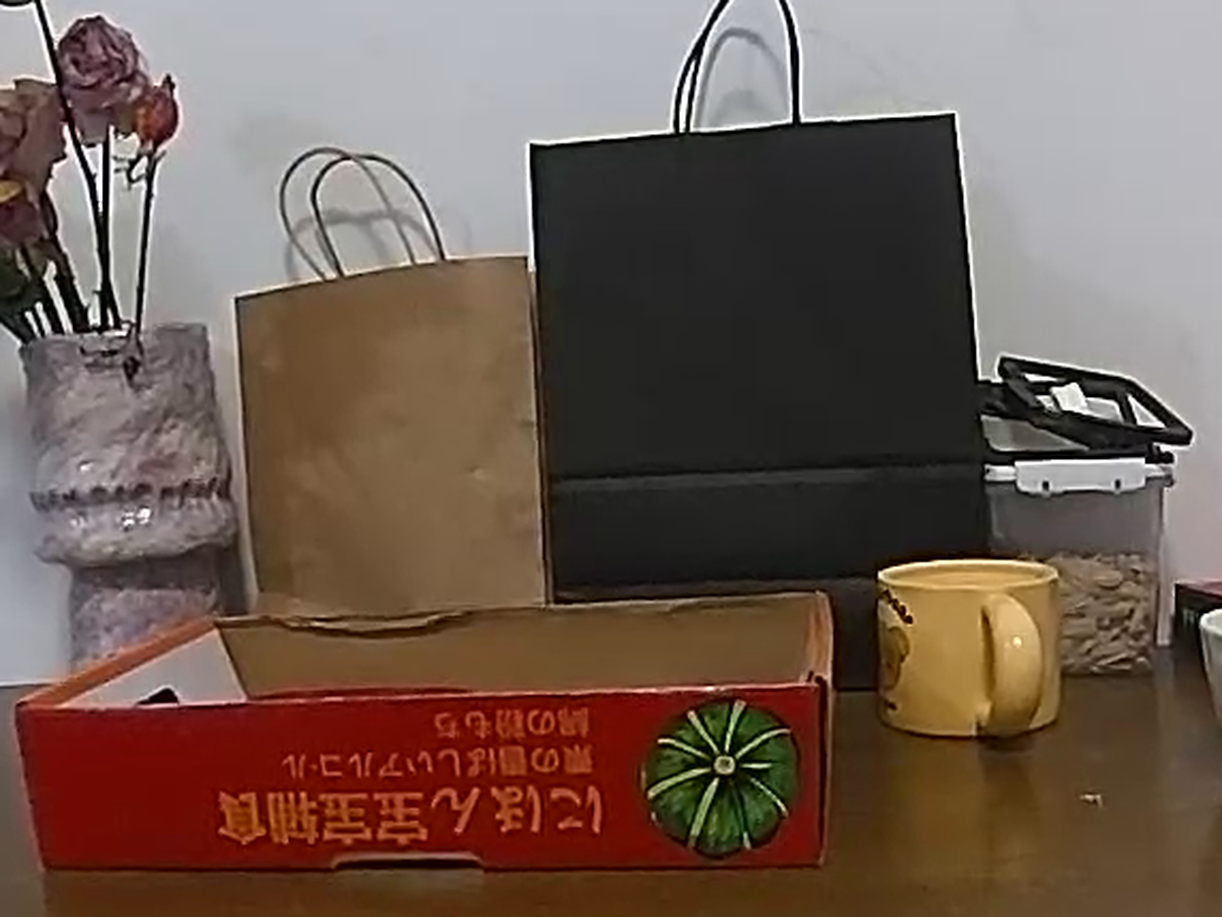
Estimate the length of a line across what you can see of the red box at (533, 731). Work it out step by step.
Real size: about 32.2 cm
Edges: (18, 734), (827, 730)
Apparent size = sqrt((827 - 18)^2 + (734 - 730)^2) = 809 px
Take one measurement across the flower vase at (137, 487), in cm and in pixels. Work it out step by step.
Real size: about 12.5 cm
Edges: (34, 504), (228, 474)
Apparent size = sqrt((228 - 34)^2 + (504 - 474)^2) = 196 px
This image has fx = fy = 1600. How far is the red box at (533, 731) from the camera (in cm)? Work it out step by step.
Depth = focal length * real size / apparent size = 1600 * 32.2 / 809 = 63.7 cm
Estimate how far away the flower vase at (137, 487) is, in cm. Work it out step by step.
Depth = focal length * real size / apparent size = 1600 * 12.5 / 196 = 102.0 cm
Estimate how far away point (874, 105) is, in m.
0.918
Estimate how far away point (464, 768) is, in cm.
60.0
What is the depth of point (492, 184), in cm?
99.4
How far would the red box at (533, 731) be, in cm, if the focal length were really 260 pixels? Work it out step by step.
Depth = focal length * real size / apparent size = 260 * 32.2 / 809 = 10.3 cm
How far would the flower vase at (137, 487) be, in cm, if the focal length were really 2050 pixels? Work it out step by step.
Depth = focal length * real size / apparent size = 2050 * 12.5 / 196 = 130.7 cm
